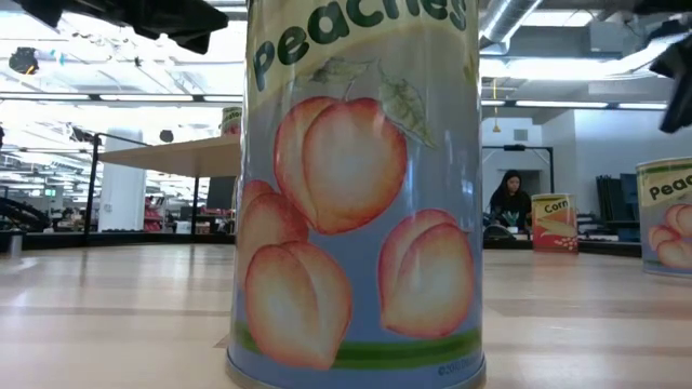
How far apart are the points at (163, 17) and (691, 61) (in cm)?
48.0
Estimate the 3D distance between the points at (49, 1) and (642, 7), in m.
0.582
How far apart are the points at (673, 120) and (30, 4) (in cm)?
62.2
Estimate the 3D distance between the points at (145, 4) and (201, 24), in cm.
5.1
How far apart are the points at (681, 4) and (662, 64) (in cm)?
7.9
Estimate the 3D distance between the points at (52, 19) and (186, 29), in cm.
16.5
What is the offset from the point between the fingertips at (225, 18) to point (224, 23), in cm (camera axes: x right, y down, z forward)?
-0.1, 0.5, -0.2
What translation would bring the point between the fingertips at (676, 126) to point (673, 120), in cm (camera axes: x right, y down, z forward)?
0.8, -0.8, 1.2
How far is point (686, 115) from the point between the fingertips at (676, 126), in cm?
2.0
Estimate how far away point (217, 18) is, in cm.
35.4
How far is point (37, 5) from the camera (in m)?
0.372
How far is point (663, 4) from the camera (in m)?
0.301
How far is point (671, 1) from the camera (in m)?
0.295
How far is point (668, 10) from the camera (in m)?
0.306
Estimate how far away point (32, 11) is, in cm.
37.0
